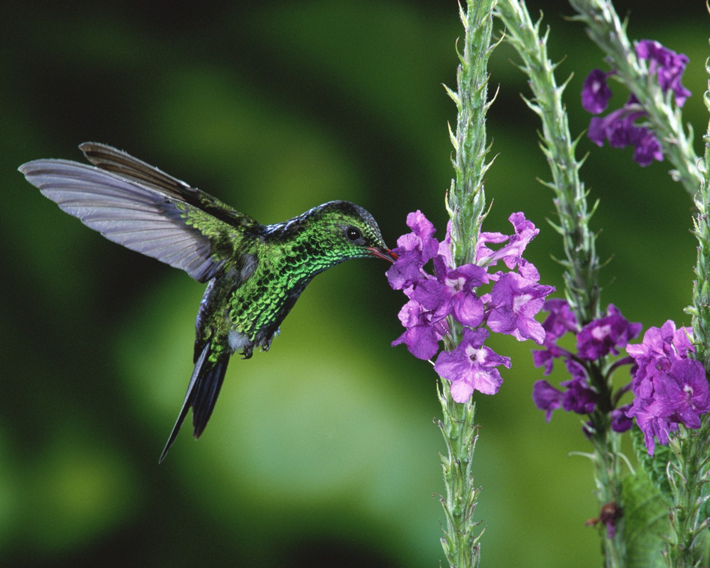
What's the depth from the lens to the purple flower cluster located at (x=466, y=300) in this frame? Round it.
0.27 metres
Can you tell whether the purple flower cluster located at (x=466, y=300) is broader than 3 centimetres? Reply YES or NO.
YES
